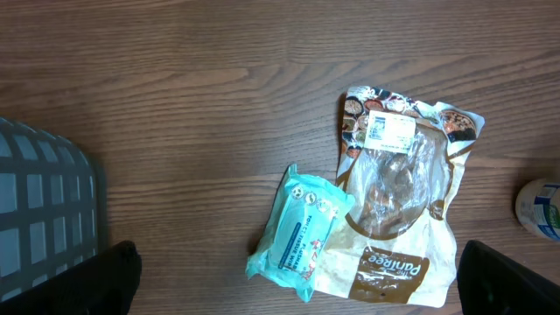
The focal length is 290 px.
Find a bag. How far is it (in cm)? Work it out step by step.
Position in the image: (311, 206)
Opposite edges: (276, 282), (323, 180)
Apparent size = √((323 - 276)² + (282 - 180)²) = 112 px
Physical size ≈ 11.6 cm
Depth = focal length × physical size / apparent size = 290 × 11.6 / 112 = 30.0 cm
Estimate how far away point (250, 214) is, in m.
0.316
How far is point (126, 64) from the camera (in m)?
0.320
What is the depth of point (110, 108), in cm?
31.7
